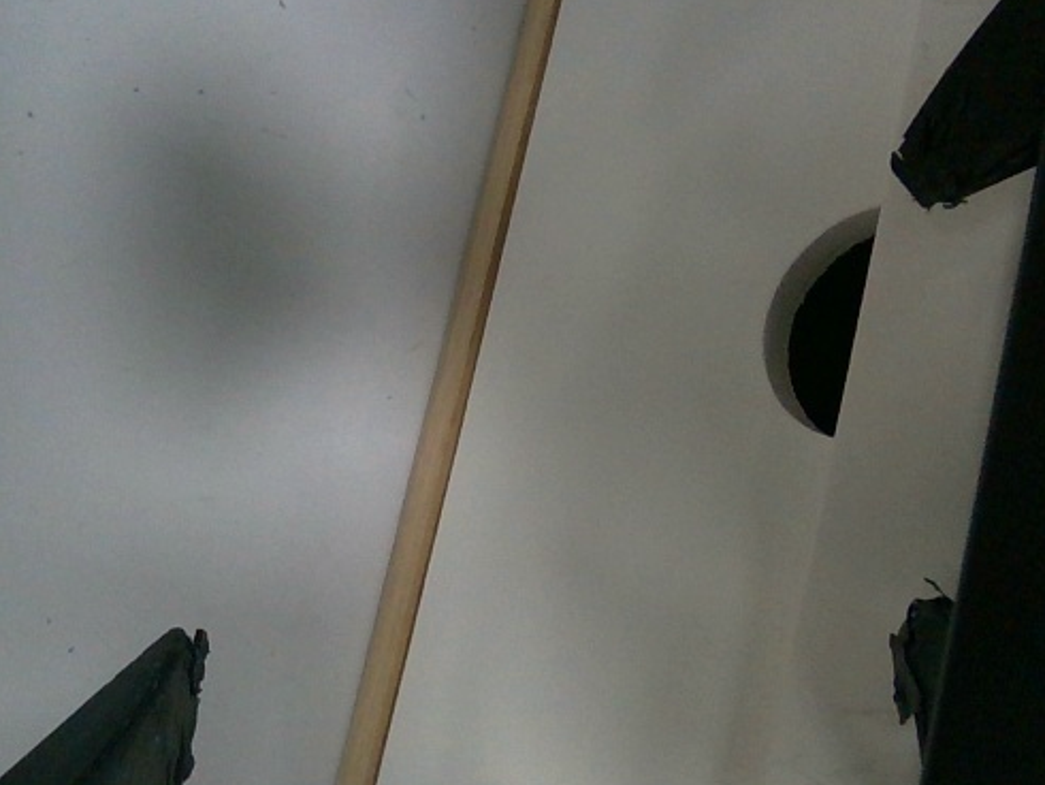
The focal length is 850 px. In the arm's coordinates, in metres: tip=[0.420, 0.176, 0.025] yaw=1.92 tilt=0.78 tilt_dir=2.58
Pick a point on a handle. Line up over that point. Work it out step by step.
Handle: pixel (1039, 457)
Spot straight below the gripper: (158, 505)
Gap right in the picture ≈ 0.003 m
Gap up in the picture ≈ 0.026 m
Picture right, in the arm's axes = (cos(yaw), sin(yaw)) = (cos(1.92), sin(1.92)) = (-0.342, 0.940)
Picture up, in the arm's axes = (-sin(yaw), cos(yaw)) = (-0.940, -0.342)
Move = gap right * picture right + gap up * picture up = 0.003 * (-0.342, 0.940) + 0.026 * (-0.940, -0.342) = (-0.025, -0.006) m
New position = tip + move = (0.420, 0.176) + (-0.025, -0.006) = (0.395, 0.170) m
Distance to move = sqrt((-0.025)^2 + (-0.006)^2) = 0.026 m
Lined up before the move (within 0.02 m)? 0.026 >= 0.02, so no
